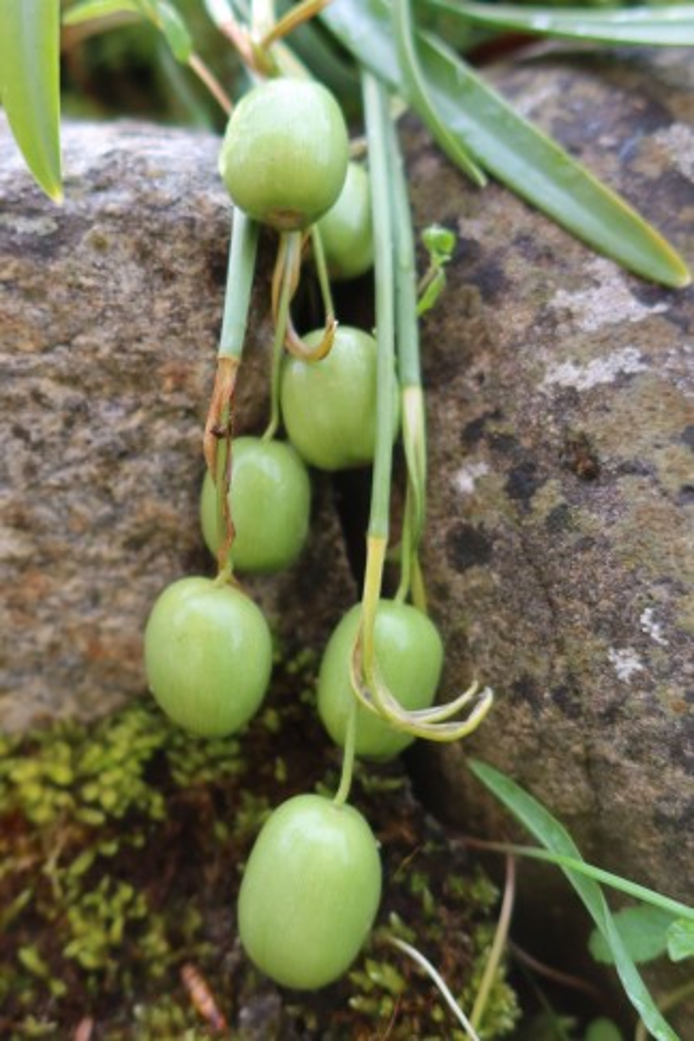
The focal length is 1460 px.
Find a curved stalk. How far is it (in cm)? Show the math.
Location: (378, 517)
Endpoints: (365, 73), (416, 735)
Span in the image = √((416 - 365)² + (735 - 73)²) = 664 px
Actual span ≈ 5.8 cm
Distance from the camera = focal length · actual span / span in the image = 1460 · 5.8 / 664 = 12.8 cm
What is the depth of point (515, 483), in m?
0.138
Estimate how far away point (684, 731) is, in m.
0.125
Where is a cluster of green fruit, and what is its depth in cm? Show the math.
Location: (268, 534)
Endpoints: (294, 84), (294, 984)
Span in the image = 984 - 84 = 900 px
Actual span ≈ 7.8 cm
Distance from the camera = focal length · actual span / span in the image = 1460 · 7.8 / 900 = 12.7 cm
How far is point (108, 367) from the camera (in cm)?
13.8
